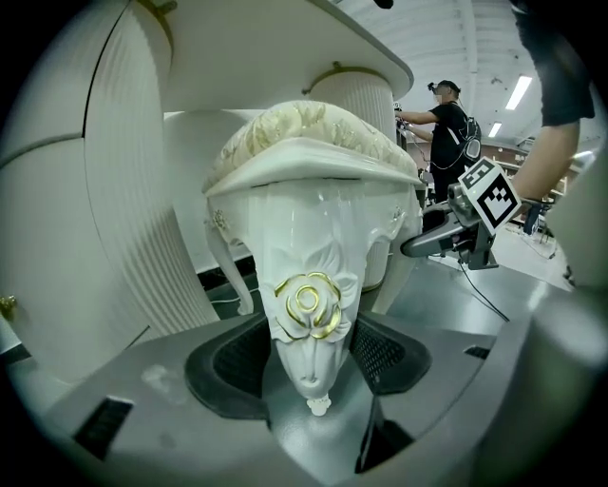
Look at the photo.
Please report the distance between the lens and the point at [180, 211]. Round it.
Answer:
Estimated at 39 cm.
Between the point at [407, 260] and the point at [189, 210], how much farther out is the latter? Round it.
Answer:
20 cm.
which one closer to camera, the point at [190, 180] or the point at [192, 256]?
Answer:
The point at [190, 180] is nearer the lens.
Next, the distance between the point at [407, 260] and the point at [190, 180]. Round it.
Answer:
Roughly 62 cm in a straight line.
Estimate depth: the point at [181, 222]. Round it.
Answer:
Estimated at 40 cm.
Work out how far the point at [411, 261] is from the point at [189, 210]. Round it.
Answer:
Somewhere around 62 cm.
